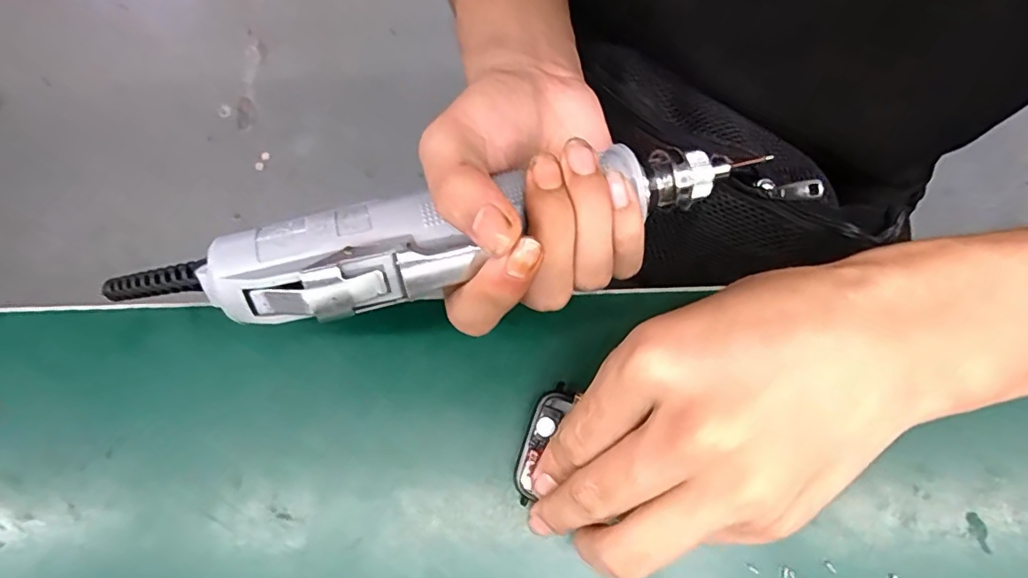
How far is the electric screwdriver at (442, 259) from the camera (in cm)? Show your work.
Opposite edges: (122, 298), (770, 155)
Physical size across the line of sight: about 24.4 cm
Apparent size = sqrt((770 - 122)^2 + (298 - 155)^2) = 664 px
Focal length: about 550 px
Distance from the camera = focal length * physical size / apparent size = 550 * 24.4 / 664 = 20.2 cm
